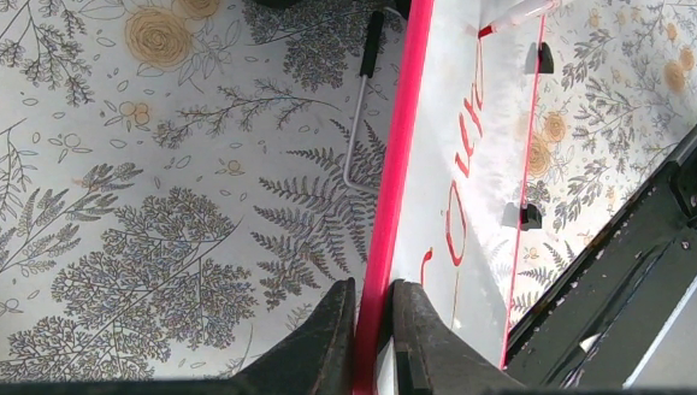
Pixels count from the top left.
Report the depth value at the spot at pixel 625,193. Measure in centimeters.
53
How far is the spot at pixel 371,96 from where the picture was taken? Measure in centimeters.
41
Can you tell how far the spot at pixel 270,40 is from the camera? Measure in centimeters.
38
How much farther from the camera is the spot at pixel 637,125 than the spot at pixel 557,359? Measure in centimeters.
9
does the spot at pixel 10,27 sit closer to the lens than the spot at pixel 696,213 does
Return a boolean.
true
